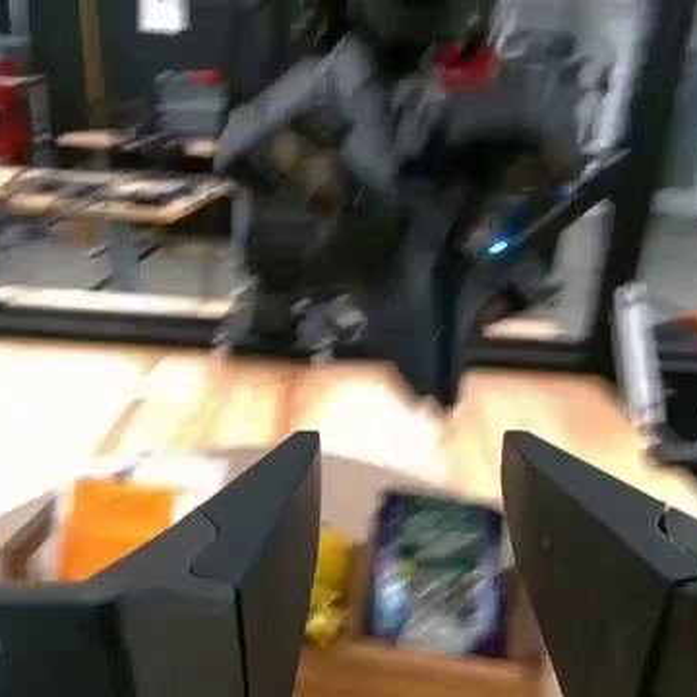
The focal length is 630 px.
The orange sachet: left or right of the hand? left
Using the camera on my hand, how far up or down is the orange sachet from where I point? down by 11.9 cm
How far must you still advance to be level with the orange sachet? approx. 15.4 cm
